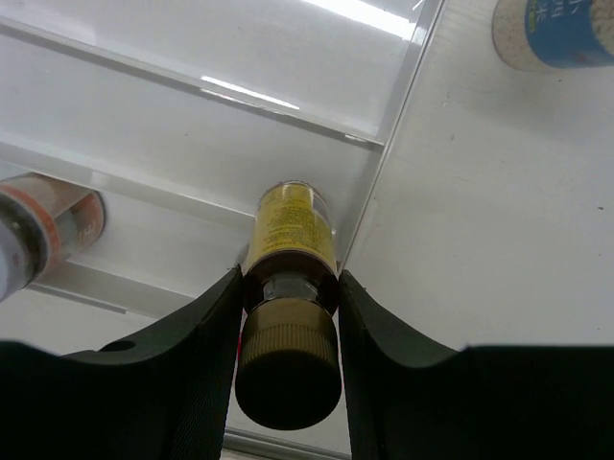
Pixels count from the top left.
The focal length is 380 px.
camera to the white blue-labelled bottle located at 554,32 distance pls
A rough figure will do. Answer in a sentence.
In this image, the depth of the white blue-labelled bottle located at 554,32 is roughly 180 mm.

Next, the distance between the white blue-labelled bottle located at 554,32 and the tiny yellow dark-capped bottle located at 287,233. A rough figure will do. Answer in a sentence.
From the white blue-labelled bottle located at 554,32 to the tiny yellow dark-capped bottle located at 287,233 it is 164 mm.

Tell me how far it is between the spot at pixel 115,234 and the spot at pixel 367,72. A rough figure will do. Answer in a sentence.
Going straight from the spot at pixel 115,234 to the spot at pixel 367,72 covers 217 mm.

Tell me how far into the scene the tiny yellow dark-capped bottle located at 287,233 sits, measured from the camera. A rough figure will do. Answer in a sentence.
The tiny yellow dark-capped bottle located at 287,233 sits 146 mm from the camera.

Say the depth of the spot at pixel 367,72. A rough figure will do. Answer in a sentence.
In camera coordinates, the spot at pixel 367,72 has a depth of 241 mm.

the spot at pixel 152,205 further from lens than the spot at pixel 208,422
Write 1 for yes and 0 for no.
1

is the spot at pixel 232,423 nearer to camera compared to the spot at pixel 115,234
Write 1 for yes and 0 for no.
0

